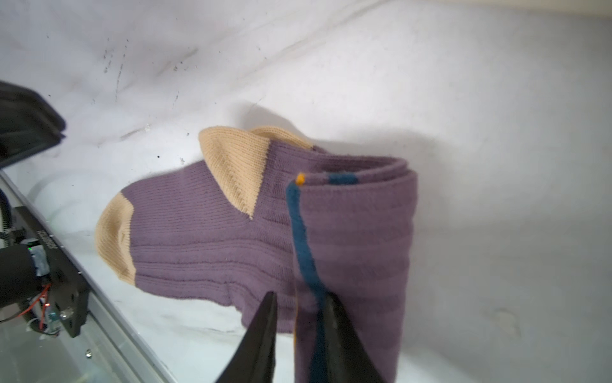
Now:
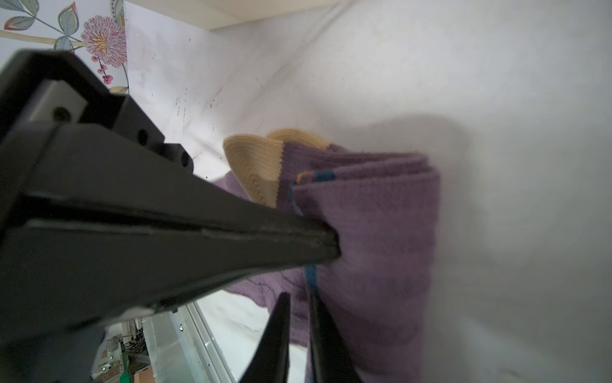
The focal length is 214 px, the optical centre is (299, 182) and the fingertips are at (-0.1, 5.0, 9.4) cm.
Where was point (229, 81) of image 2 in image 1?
[212, 44]
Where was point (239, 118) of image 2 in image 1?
[223, 89]
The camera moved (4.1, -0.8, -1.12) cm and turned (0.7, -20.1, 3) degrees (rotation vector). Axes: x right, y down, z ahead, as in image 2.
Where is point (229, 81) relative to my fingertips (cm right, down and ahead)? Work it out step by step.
Same point in image 1: (212, 44)
Lens distortion: small
Corrected for the turn = (212, 44) rotated by (-0.7, 20.1, -3) degrees = (285, 61)
Parallax in x = 285 - 229 = 56 px
Pixels from centre = 285 - 299 = -14 px
Depth = (focal length * move right - pixels from centre * move ahead) / parallax = (214 * 4.1 - (-14) * (-1.12)) / 56 = (877.4 - 15.68) / 56 = 861.72 / 56 = 15.4 cm
Right of the camera: about -5.0 cm
Down from the camera: about -6.7 cm
From the fingertips = (right, down, depth) - fingertips = (-5.0, -6.7, 15.4) - (-0.1, 5.0, 9.4) = (-4.9, -11.7, 6.0) cm
Between the fingers? no
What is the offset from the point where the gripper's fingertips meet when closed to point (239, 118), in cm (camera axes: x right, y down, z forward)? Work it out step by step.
Same point in image 1: (223, 89)
Lens distortion: small
Corrected for the turn = (223, 89) rotated by (-0.7, 20.1, -3) degrees = (297, 100)
Parallax in x = 297 - 239 = 58 px
Pixels from centre = 297 - 299 = -2 px
Depth = (focal length * move right - pixels from centre * move ahead) / parallax = (214 * 4.1 - (-2) * (-1.12)) / 58 = (877.4 - 2.24) / 58 = 875.16 / 58 = 15.1 cm
Right of the camera: about -4.2 cm
Down from the camera: about -4.2 cm
From the fingertips = (right, down, depth) - fingertips = (-4.2, -4.2, 15.1) - (-0.1, 5.0, 9.4) = (-4.1, -9.2, 5.7) cm
Between the fingers? no
